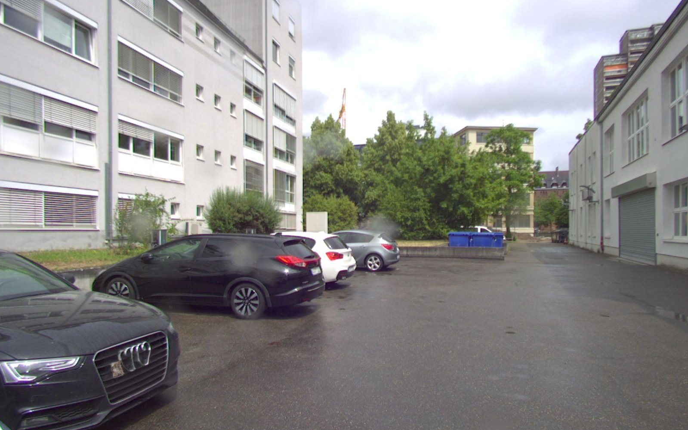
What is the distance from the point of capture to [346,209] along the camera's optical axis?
101ft

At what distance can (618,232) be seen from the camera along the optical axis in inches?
940

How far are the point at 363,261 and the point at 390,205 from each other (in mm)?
14270

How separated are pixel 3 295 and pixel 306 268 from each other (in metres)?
4.12

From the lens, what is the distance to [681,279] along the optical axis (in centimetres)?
1193

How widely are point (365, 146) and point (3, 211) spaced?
4694 cm

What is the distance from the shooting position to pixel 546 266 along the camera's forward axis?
1679 cm

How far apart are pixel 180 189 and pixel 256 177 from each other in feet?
30.7

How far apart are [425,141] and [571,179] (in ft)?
65.3

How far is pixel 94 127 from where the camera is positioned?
16193 mm

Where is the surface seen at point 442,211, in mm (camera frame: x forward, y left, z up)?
(29845, -6835, 202)

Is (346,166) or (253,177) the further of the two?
(346,166)

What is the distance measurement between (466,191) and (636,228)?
10058 mm

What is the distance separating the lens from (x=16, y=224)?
13207 mm

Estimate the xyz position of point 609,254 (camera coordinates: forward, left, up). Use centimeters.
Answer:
(2620, -1634, -239)

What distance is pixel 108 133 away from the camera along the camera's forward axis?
16.7 m

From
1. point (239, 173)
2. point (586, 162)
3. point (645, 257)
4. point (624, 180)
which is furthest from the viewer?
point (586, 162)

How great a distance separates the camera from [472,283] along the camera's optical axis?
476 inches

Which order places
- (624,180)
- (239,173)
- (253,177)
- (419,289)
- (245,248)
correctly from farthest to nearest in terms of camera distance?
(253,177), (239,173), (624,180), (419,289), (245,248)

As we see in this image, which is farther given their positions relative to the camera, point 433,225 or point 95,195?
point 433,225

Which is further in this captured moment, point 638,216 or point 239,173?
point 239,173

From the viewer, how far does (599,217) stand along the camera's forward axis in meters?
28.5

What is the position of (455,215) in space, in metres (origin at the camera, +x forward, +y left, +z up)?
(29.07, -7.58, -0.05)
